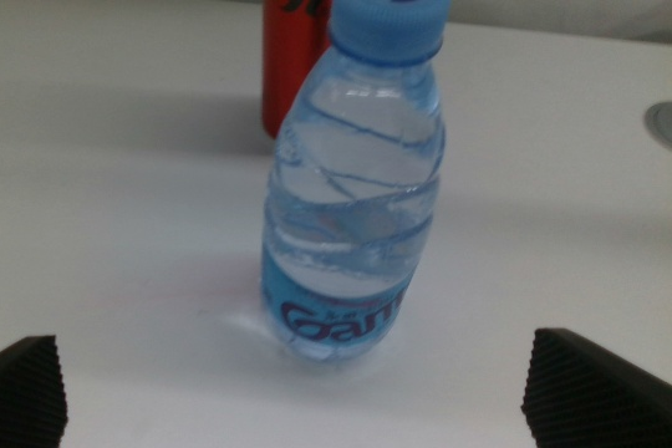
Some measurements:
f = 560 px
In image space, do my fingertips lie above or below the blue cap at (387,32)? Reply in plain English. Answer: In the camera image, the fingertips are below the blue cap at (387,32).
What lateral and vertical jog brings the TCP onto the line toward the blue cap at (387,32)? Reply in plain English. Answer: 0.9 inches right and 2.7 inches up, then it's aligned.
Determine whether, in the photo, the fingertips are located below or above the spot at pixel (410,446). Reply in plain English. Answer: In the photo, the fingertips are above the spot at pixel (410,446).
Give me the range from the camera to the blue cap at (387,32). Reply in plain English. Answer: 5.7 inches.
